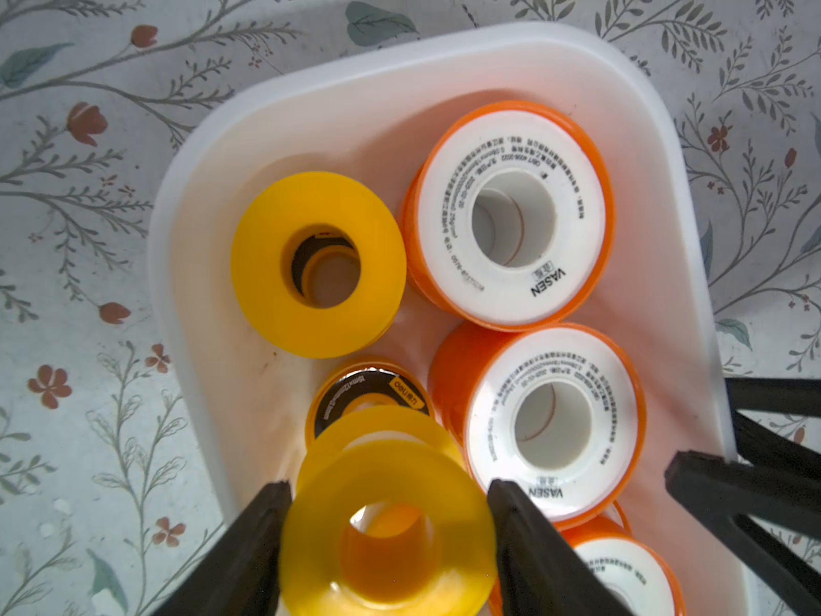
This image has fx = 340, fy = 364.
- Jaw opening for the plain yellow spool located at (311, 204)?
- The plain yellow spool located at (311, 204) measures 5.5 centimeters across.
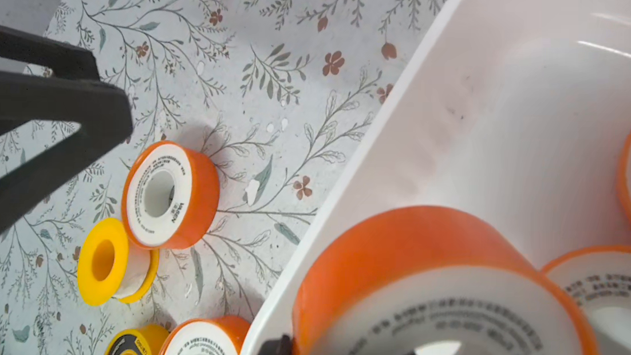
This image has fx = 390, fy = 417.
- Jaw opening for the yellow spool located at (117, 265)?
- The yellow spool located at (117, 265) measures 6.0 centimeters across.
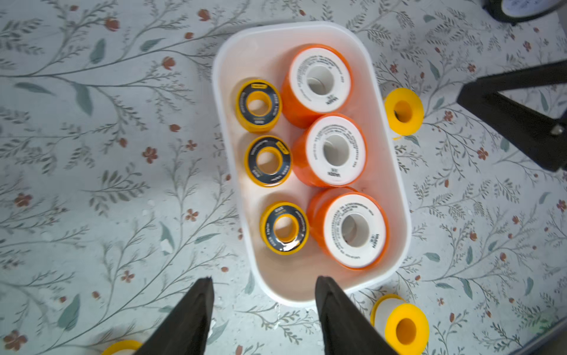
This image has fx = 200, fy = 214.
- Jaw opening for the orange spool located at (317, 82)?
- The orange spool located at (317, 82) measures 7.0 centimeters across.
